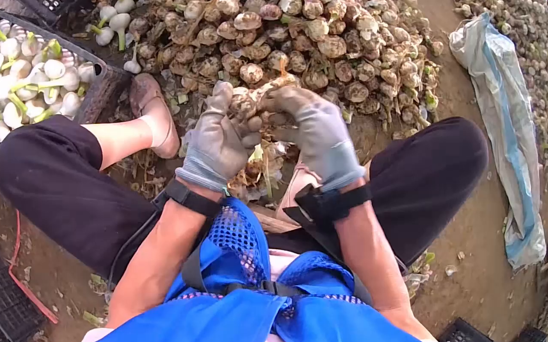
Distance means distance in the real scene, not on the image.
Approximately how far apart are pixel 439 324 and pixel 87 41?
147.7 centimetres

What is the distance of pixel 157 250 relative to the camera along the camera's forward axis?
0.928ft

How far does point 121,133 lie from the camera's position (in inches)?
17.10

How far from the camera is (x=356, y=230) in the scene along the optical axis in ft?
1.006

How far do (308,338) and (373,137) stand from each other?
0.627 meters

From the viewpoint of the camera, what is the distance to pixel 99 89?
0.449 meters

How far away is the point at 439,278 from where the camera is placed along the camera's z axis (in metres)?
0.703

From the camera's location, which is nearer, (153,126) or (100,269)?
(100,269)

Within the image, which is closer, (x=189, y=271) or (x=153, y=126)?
(x=189, y=271)

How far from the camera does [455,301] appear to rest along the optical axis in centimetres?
70.8

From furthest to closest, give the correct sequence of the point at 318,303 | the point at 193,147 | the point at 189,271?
the point at 193,147 > the point at 189,271 > the point at 318,303

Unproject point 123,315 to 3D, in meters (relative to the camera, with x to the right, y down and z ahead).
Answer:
(-0.174, 0.169, 0.240)

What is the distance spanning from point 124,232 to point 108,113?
18.02 inches

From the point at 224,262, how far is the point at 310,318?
142 mm

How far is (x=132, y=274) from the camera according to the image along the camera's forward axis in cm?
27.2

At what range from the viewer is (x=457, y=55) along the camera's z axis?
708 millimetres

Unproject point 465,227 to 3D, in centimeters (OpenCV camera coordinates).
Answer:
(66.1, 17.2, 71.7)

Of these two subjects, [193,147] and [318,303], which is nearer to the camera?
[318,303]

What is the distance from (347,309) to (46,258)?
87.3cm

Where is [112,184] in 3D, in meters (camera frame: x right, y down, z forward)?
(-0.211, 0.016, 0.303)

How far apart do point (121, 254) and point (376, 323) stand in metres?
0.314

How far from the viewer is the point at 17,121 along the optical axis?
363mm

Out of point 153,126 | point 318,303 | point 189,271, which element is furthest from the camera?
point 153,126
